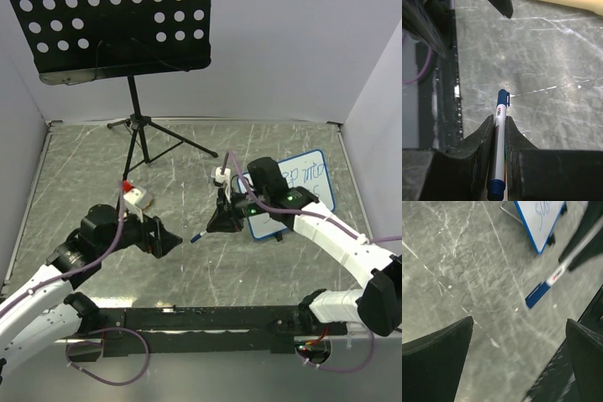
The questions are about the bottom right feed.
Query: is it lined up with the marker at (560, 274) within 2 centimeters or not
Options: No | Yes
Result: No
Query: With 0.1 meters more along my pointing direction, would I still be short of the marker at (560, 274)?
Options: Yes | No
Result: No
